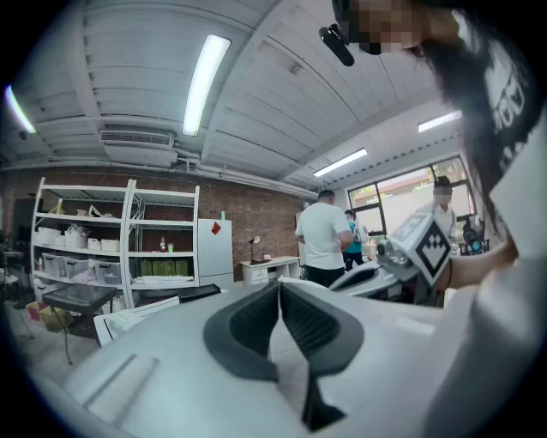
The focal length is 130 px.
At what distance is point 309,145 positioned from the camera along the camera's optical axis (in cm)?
235.2

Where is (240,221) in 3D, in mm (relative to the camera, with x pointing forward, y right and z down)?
(2879, -747, 48)

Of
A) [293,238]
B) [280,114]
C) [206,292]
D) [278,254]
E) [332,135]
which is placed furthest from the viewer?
[293,238]

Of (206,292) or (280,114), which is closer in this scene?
(206,292)

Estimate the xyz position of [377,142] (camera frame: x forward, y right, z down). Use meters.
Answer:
(2.114, 2.267, -1.671)

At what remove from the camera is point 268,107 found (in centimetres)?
151.9

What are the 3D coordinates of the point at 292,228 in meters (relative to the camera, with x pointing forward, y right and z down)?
(3.789, 0.572, 0.268)

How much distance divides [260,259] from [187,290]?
7.876 feet

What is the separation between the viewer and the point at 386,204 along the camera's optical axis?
10.051 ft

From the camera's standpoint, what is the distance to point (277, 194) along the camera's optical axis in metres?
3.649

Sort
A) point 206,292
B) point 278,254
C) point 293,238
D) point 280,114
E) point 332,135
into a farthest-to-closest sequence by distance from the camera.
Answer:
1. point 293,238
2. point 278,254
3. point 332,135
4. point 280,114
5. point 206,292

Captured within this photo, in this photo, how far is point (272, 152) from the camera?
2394 mm

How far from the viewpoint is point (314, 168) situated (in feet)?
10.552

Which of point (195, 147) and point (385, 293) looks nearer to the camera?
point (385, 293)

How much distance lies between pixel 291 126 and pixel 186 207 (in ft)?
7.867

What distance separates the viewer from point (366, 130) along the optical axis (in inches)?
63.35

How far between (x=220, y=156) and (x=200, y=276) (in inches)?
90.82

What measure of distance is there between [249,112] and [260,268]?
2.574 m

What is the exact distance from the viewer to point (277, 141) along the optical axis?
2.224 metres

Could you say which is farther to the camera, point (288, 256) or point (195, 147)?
point (288, 256)

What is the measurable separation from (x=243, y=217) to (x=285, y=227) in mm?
1273

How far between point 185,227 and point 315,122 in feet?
9.204

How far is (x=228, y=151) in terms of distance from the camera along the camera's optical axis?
2.365 metres
